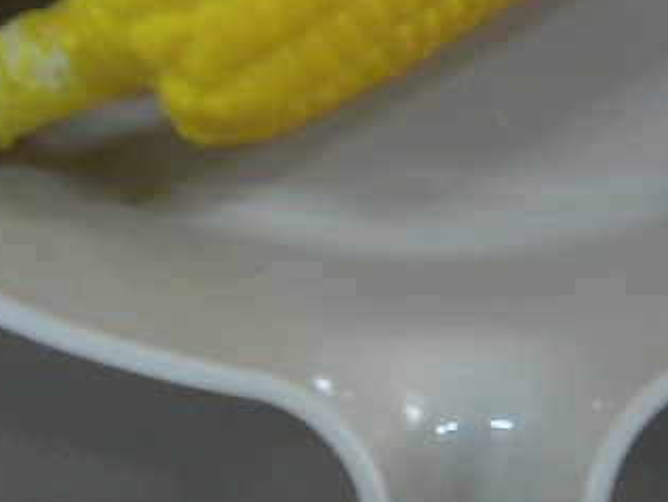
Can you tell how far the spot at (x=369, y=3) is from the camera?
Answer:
141 mm.
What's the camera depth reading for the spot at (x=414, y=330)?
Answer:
152 mm.
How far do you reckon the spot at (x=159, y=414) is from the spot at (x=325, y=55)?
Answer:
79 mm.
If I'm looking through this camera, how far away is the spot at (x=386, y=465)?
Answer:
135 mm.
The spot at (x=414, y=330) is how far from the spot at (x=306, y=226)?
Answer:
34 mm.
